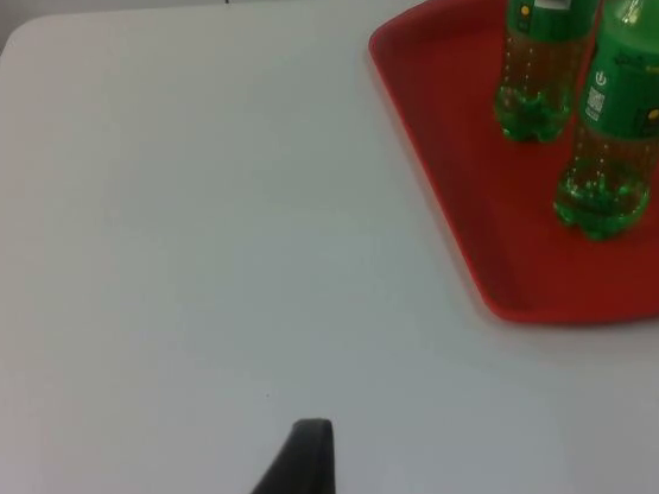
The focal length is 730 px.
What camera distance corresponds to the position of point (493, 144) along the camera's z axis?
1.927 ft

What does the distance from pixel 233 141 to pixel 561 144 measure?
10.47 inches

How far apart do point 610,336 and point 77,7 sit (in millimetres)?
595

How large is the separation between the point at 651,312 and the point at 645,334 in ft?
0.05

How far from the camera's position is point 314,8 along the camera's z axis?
29.08 inches

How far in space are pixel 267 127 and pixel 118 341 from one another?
0.754 ft

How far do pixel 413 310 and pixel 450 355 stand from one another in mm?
42

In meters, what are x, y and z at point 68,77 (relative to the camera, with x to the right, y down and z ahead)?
(-0.237, -0.153, 0.680)

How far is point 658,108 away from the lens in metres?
0.43

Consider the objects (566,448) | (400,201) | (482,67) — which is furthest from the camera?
(482,67)

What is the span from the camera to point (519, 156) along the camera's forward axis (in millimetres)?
576

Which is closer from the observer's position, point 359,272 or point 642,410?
point 642,410

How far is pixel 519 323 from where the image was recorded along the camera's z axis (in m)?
0.47

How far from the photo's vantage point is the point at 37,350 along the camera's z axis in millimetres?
477

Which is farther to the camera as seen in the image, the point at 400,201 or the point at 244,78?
the point at 244,78

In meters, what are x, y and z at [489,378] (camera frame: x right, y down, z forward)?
(0.099, 0.081, 0.444)

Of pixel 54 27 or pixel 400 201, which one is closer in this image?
pixel 400 201

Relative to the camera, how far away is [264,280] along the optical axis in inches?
19.91

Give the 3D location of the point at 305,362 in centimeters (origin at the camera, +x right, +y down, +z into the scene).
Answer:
(-1.5, 7.3, 45.9)

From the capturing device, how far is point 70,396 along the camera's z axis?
45.3 centimetres

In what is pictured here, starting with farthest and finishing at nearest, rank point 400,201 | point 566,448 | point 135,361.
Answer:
point 400,201 > point 135,361 > point 566,448

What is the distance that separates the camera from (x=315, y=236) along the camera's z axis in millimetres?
531

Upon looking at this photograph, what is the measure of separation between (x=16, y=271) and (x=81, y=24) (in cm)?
32.2
